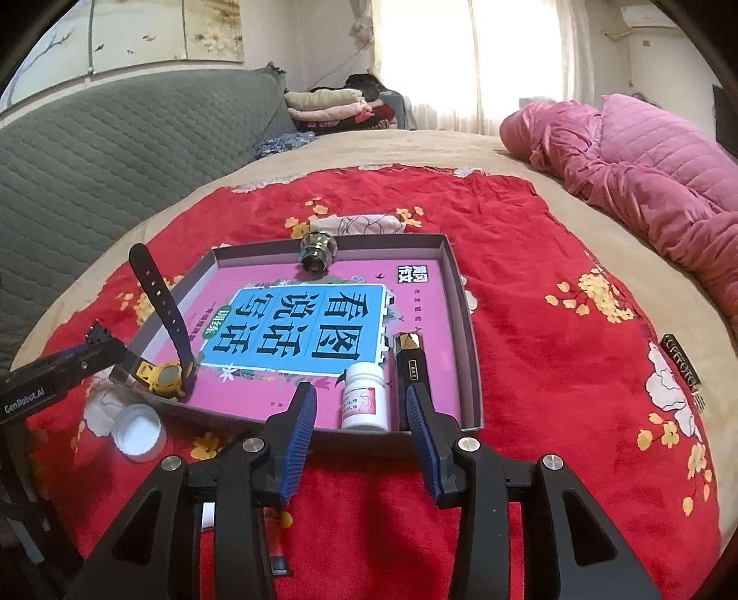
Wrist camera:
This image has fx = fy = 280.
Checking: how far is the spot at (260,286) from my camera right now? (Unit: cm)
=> 31.3 cm, roughly.
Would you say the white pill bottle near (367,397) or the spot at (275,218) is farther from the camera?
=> The spot at (275,218).
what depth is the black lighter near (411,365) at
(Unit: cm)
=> About 18.1 cm from the camera.
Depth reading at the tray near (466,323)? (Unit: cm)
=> Roughly 20.2 cm from the viewpoint.
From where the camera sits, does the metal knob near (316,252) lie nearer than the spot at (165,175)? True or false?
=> true
